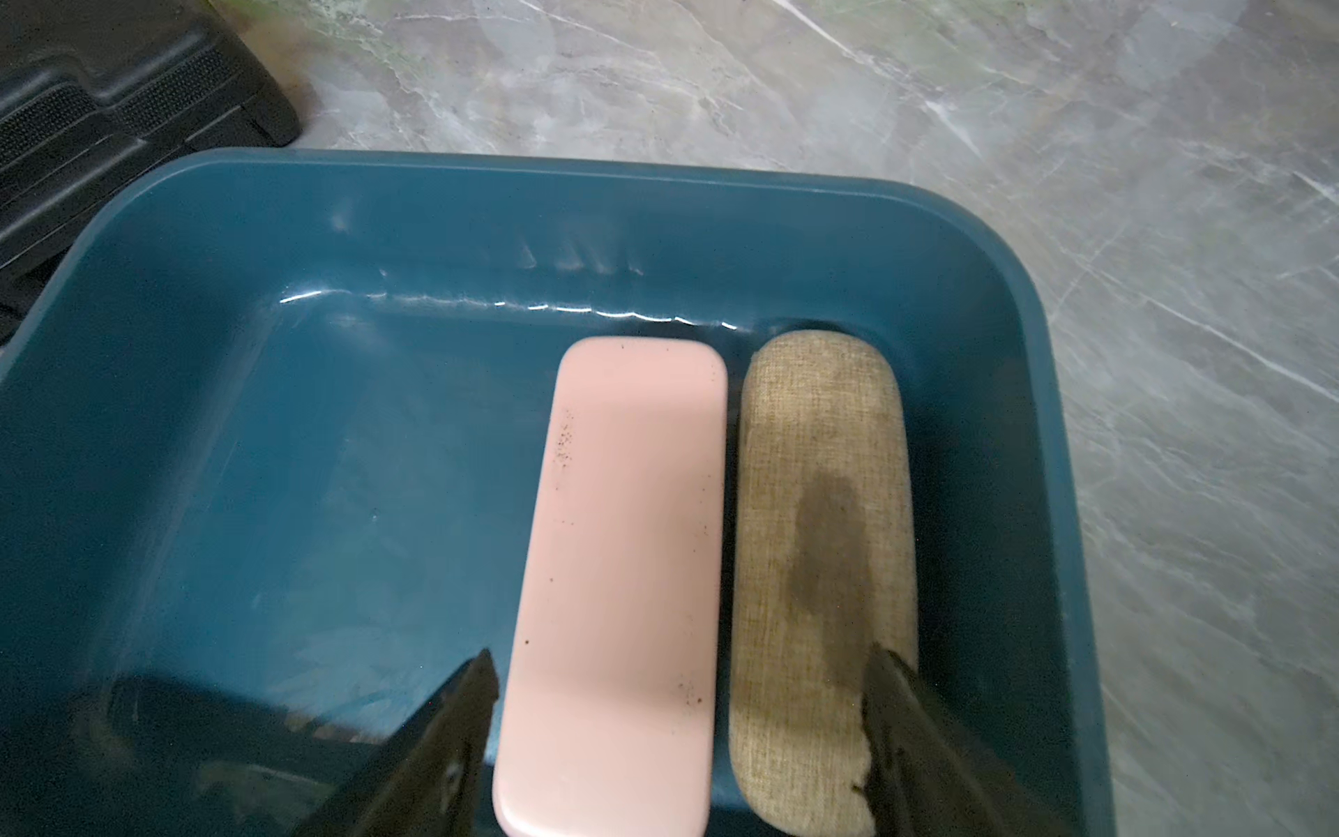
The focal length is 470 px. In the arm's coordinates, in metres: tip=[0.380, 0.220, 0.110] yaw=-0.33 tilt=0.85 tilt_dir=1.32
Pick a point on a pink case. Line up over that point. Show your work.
Pink case: pixel (611, 681)
Going straight down, the gripper lands at: (686, 661)
Error right in the image ≈ -0.024 m
Error up in the image ≈ -0.006 m
Image right, in the arm's axes = (cos(yaw), sin(yaw)) = (cos(-0.33), sin(-0.33)) = (0.946, -0.324)
Image up, in the arm's axes = (-sin(yaw), cos(yaw)) = (0.324, 0.946)
Move = error right · image right + error up · image up = -0.024 · (0.946, -0.324) + (-0.006) · (0.324, 0.946) = (-0.025, 0.002) m
Target = tip + move = (0.380, 0.220) + (-0.025, 0.002) = (0.355, 0.222) m
Length of the move = √((-0.025)² + 0.002²) = 0.025 m
Lined up before the move (within 0.02 m)? 0.025 ≥ 0.02, so no
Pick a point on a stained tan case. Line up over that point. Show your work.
Stained tan case: pixel (825, 547)
Going straight down, the gripper lands at: (686, 661)
Error right in the image ≈ 0.047 m
Error up in the image ≈ 0.033 m
Image right, in the arm's axes = (cos(yaw), sin(yaw)) = (cos(-0.33), sin(-0.33)) = (0.946, -0.324)
Image up, in the arm's axes = (-sin(yaw), cos(yaw)) = (0.324, 0.946)
Move = error right · image right + error up · image up = 0.047 · (0.946, -0.324) + 0.033 · (0.324, 0.946) = (0.055, 0.016) m
Target = tip + move = (0.380, 0.220) + (0.055, 0.016) = (0.435, 0.236) m
Length of the move = √(0.055² + 0.016²) = 0.057 m
Lined up before the move (within 0.02 m)? 0.057 ≥ 0.02, so no
